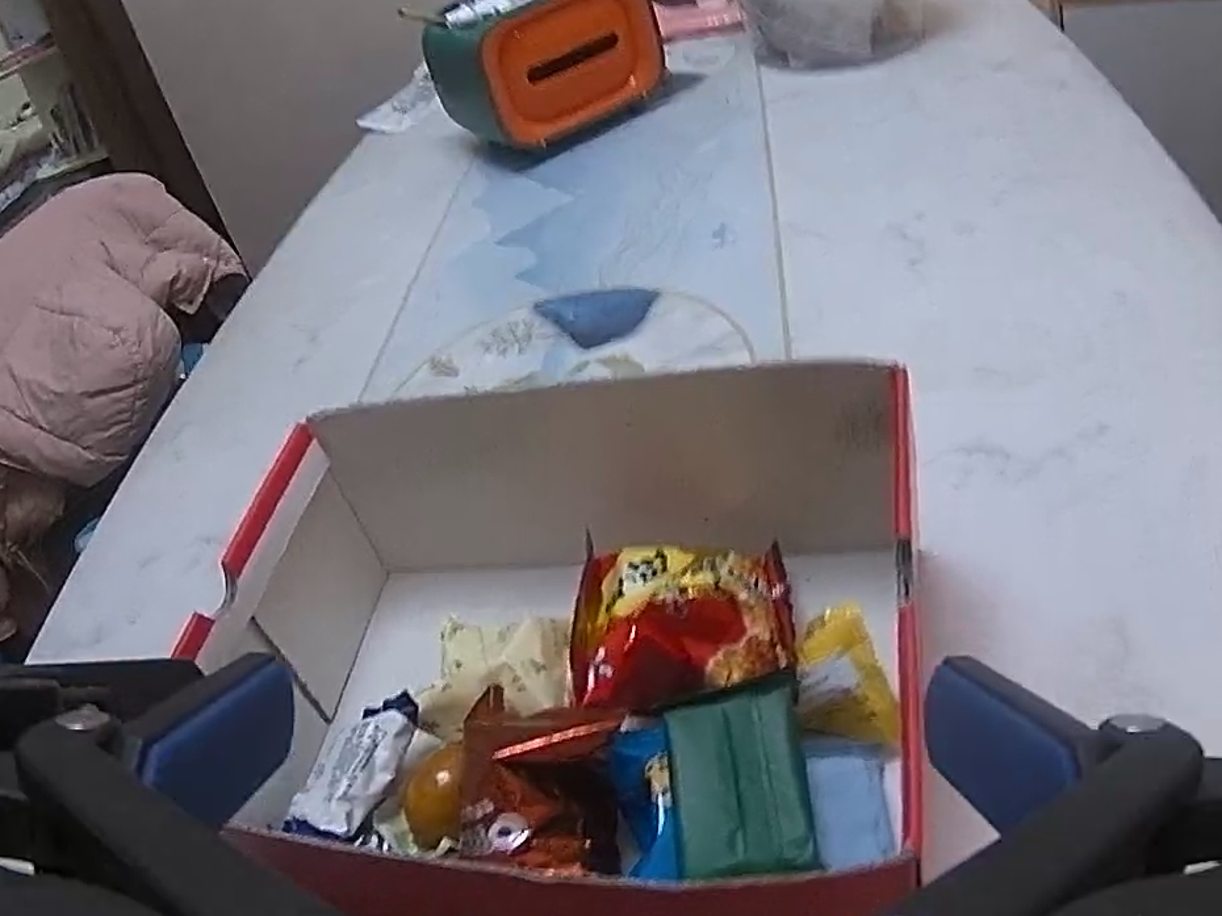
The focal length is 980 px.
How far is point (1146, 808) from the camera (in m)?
0.072
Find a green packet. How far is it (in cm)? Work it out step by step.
Location: (746, 778)
Edge pixels: (672, 788), (805, 770)
Size in the image = sqrt((805 - 672)**2 + (788 - 770)**2) = 134 px
Actual size ~ 4.6 cm
Depth = focal length * actual size / size in the image = 980 * 4.6 / 134 = 33.6 cm
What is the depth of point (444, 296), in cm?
74.1
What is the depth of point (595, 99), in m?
0.890
